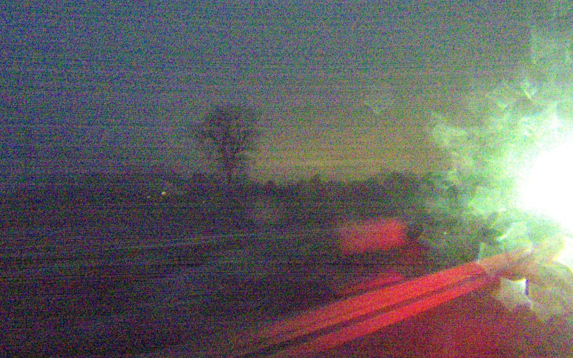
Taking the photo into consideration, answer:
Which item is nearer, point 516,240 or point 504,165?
point 516,240

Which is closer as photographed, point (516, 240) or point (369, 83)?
point (369, 83)

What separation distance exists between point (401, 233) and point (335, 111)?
26.5ft

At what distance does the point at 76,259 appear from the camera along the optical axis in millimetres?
7666

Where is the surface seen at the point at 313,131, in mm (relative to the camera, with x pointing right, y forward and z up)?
(177, 2551, 293)

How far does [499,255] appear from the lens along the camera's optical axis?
8.76 meters

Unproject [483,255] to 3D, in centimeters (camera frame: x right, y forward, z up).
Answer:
(438, 862, -162)

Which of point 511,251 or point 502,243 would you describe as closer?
point 511,251

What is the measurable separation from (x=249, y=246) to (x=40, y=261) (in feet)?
13.0

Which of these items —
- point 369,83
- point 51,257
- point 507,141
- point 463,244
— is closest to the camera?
point 369,83

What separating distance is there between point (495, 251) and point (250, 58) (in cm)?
898

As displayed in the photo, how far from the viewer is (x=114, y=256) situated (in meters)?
8.04

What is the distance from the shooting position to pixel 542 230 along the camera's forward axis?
488 inches

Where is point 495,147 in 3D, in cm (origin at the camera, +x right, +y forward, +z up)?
(3065, 5705, 444)

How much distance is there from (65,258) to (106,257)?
0.72 metres

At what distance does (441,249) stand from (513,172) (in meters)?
55.2

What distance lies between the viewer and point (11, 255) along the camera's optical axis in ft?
27.6

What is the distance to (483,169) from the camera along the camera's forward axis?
212 feet

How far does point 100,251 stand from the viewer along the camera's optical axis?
365 inches

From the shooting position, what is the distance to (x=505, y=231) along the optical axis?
10.4 meters

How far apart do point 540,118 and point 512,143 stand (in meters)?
17.7

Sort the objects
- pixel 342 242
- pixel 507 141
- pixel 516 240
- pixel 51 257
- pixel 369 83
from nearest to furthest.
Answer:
pixel 369 83, pixel 51 257, pixel 342 242, pixel 516 240, pixel 507 141

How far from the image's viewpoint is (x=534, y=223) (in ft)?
39.7
